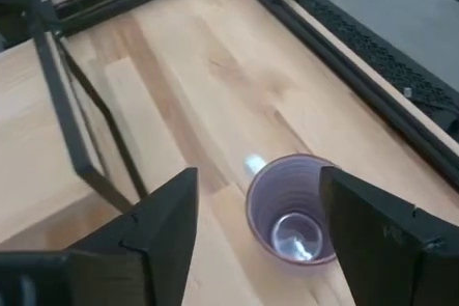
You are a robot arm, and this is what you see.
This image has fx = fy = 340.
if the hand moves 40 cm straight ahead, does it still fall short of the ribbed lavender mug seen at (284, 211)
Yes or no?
No.
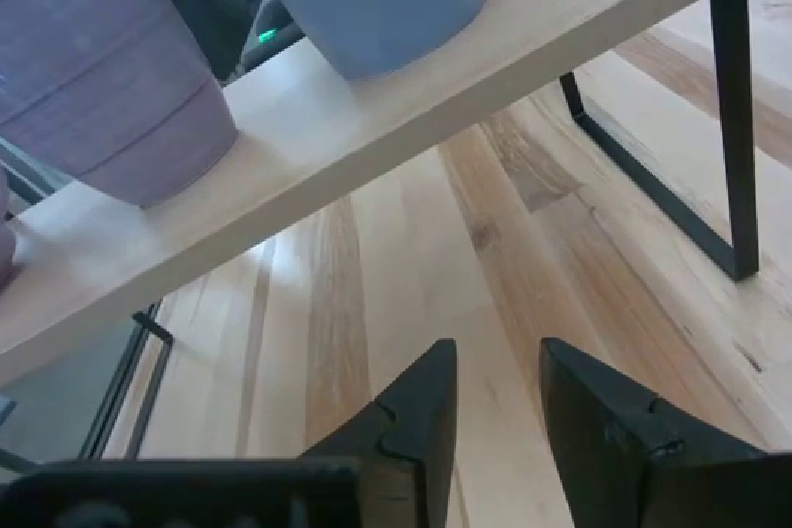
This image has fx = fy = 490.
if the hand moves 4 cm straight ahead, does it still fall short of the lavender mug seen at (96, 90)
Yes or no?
Yes.
